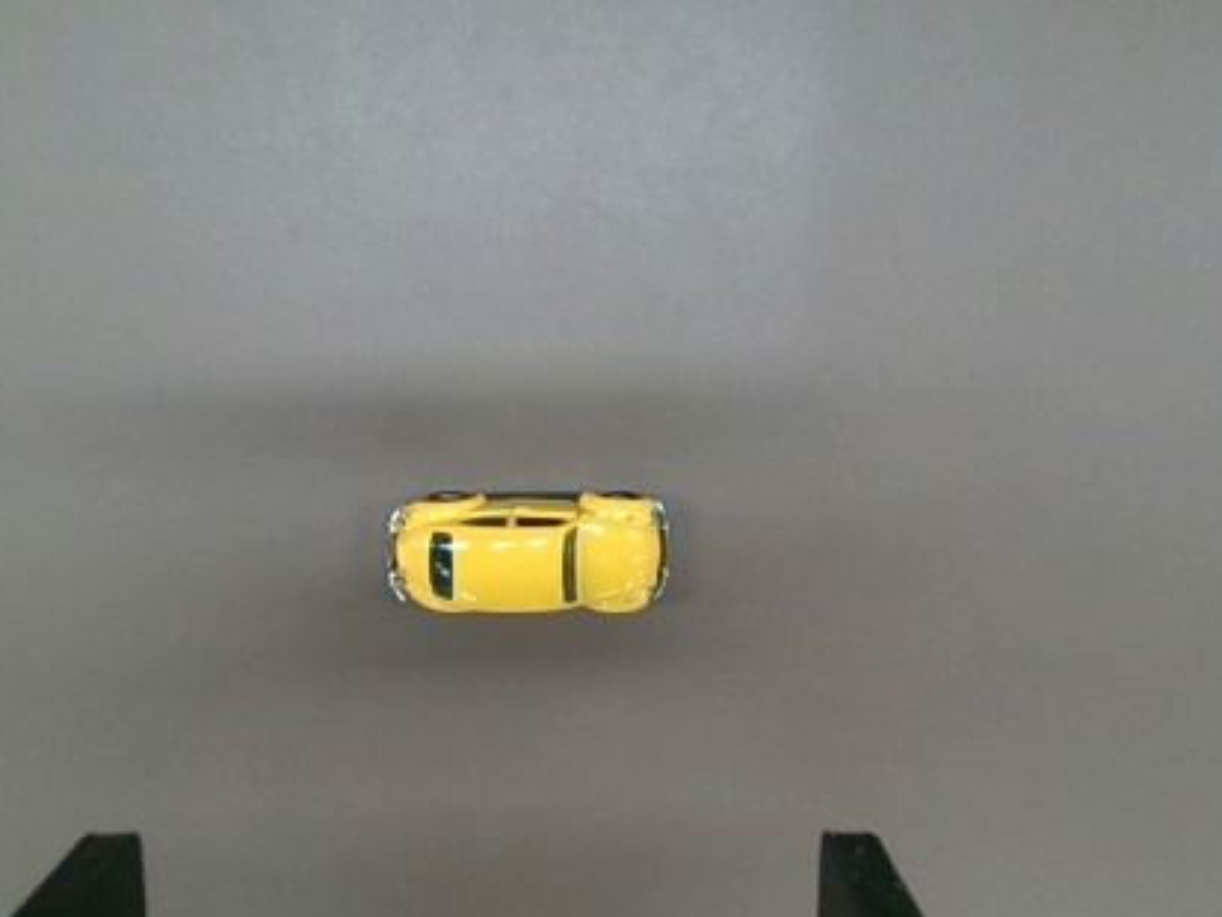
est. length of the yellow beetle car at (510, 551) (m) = 0.108
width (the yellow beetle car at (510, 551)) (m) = 0.047
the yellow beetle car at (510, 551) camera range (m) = 0.435
